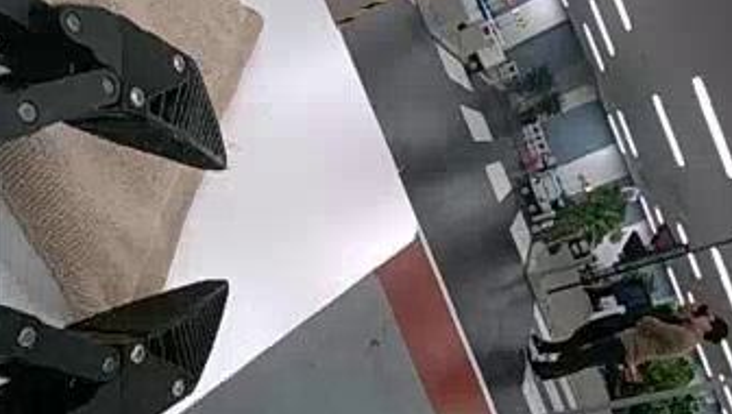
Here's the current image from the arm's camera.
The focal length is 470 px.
How far off is pixel (266, 380) from whoever took this picture?
A: 3 ft B: 5 ft
Answer:
B
How far off is pixel (569, 83) from whoever took this picture?
A: 134 ft B: 31 ft C: 64 ft
Answer:
B
How far off is pixel (567, 157) from whoever took this picture?
A: 21 ft B: 45 ft C: 67 ft D: 31 ft
Answer:
D
